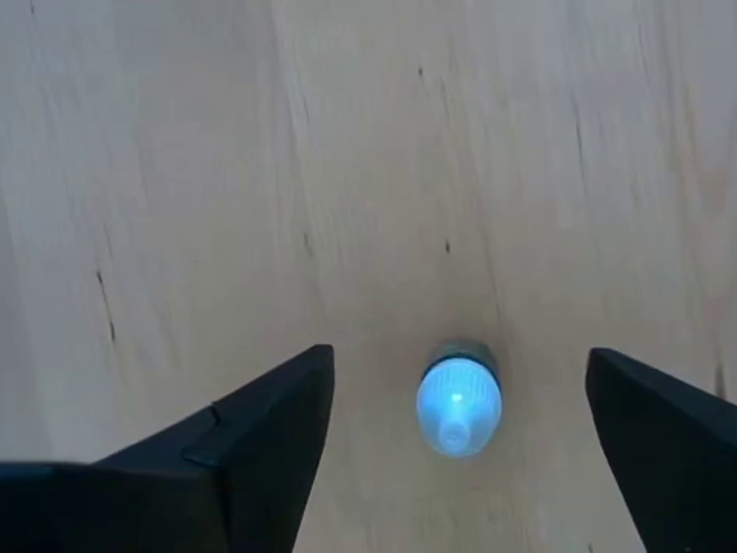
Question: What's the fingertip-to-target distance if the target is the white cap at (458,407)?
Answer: 1.6 centimeters.

